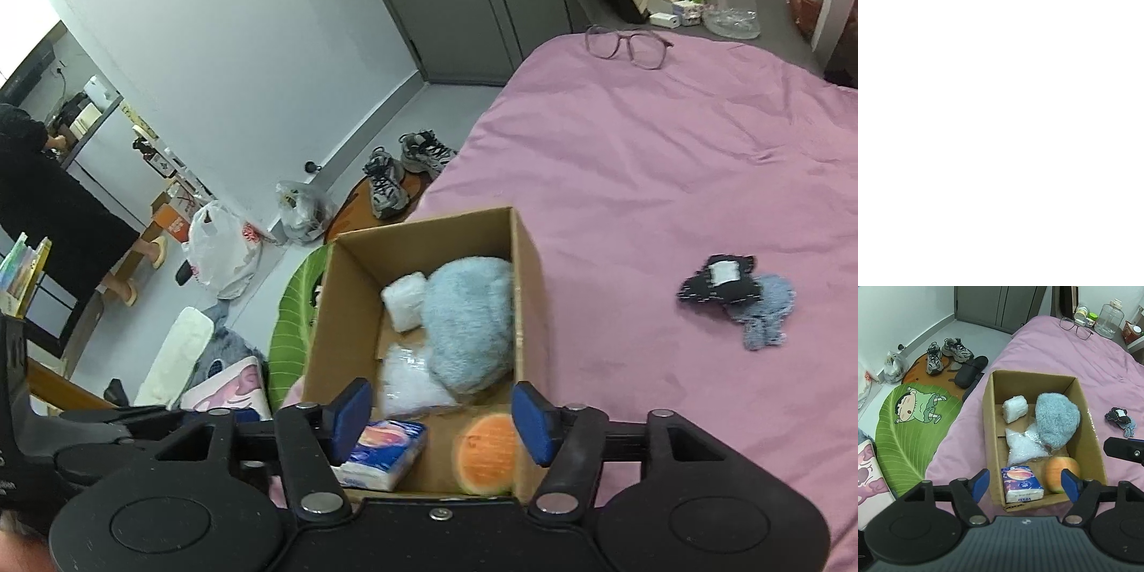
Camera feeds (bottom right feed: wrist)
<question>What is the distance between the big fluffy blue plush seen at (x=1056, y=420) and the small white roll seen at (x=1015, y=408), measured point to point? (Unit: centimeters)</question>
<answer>Roughly 7.3cm</answer>
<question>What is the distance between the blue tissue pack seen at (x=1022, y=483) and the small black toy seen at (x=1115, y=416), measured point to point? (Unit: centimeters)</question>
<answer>Roughly 28.3cm</answer>
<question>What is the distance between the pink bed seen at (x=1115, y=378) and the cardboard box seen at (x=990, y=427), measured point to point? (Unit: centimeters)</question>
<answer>Roughly 44.5cm</answer>
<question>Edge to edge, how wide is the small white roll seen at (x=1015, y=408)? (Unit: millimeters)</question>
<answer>Roughly 47mm</answer>
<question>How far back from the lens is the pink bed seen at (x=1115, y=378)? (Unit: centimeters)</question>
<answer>Roughly 45.4cm</answer>
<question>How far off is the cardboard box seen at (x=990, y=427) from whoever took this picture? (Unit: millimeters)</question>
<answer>Roughly 221mm</answer>
